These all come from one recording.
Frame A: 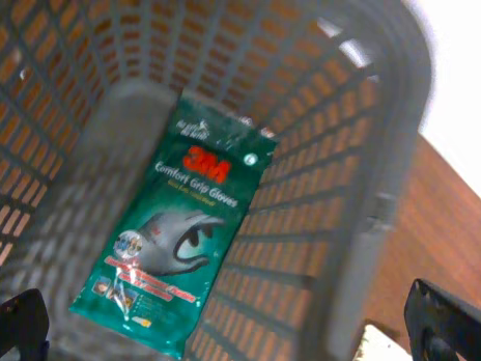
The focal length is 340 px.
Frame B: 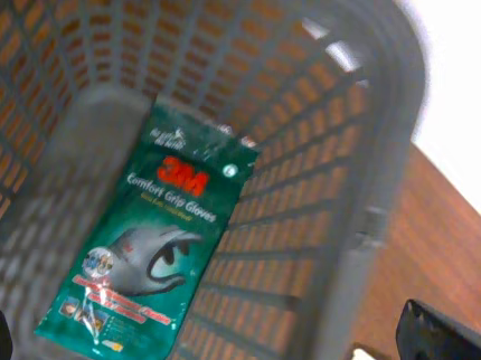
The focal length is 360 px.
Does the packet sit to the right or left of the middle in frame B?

left

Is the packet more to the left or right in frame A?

left

